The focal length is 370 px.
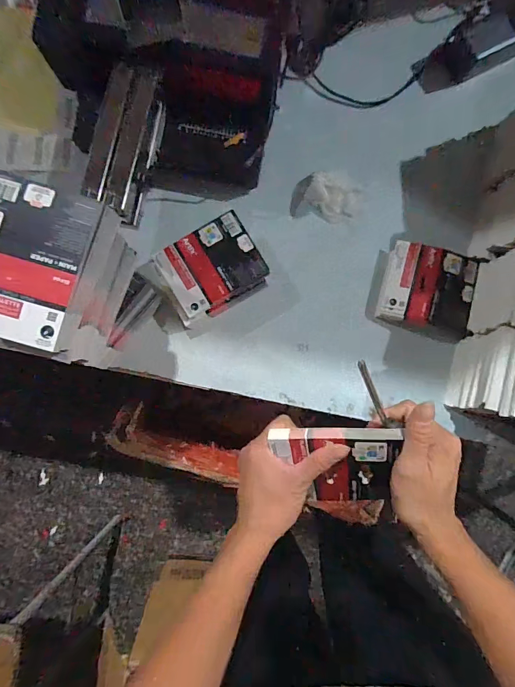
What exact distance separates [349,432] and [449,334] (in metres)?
0.310

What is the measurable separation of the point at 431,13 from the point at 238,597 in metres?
0.805

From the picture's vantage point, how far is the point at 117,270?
38.8 cm

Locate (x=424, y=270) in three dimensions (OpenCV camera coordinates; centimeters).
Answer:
(23.6, -10.3, 53.0)

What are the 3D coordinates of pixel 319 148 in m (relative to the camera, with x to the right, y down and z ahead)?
(0.099, -0.312, 0.600)

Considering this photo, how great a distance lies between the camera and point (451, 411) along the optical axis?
0.553m

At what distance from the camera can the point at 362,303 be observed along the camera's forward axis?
55.0 centimetres

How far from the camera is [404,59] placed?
0.601 m

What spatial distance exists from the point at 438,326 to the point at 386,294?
8.5 cm

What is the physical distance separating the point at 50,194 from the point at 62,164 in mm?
307

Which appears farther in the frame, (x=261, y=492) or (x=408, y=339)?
(x=408, y=339)

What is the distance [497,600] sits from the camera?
277 mm

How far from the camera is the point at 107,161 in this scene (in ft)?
1.441

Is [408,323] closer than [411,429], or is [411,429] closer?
[411,429]

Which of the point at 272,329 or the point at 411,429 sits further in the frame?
the point at 272,329

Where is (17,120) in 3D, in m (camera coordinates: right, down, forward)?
(-0.330, -0.305, 0.514)

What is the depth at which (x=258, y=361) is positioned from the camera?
55.7cm

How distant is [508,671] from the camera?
0.265 m

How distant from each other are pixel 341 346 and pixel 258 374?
0.423 feet

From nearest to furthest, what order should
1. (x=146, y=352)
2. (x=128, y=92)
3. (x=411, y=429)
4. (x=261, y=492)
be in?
(x=411, y=429)
(x=261, y=492)
(x=128, y=92)
(x=146, y=352)

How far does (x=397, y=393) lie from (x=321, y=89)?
0.472 meters

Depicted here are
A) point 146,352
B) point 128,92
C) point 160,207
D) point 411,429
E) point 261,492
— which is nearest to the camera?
point 411,429

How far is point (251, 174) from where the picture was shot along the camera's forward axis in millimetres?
544
